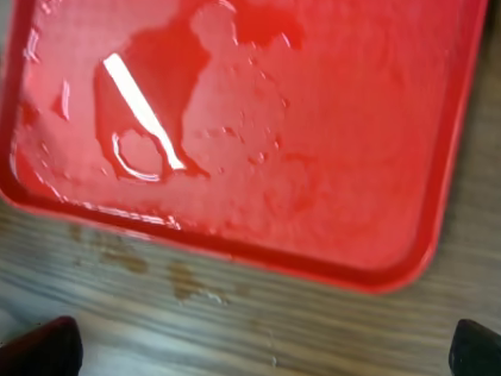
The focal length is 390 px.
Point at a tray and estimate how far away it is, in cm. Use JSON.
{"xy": [244, 124], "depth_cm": 32.6}
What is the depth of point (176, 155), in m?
0.34
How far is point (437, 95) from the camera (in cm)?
29.4
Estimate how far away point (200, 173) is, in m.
0.34
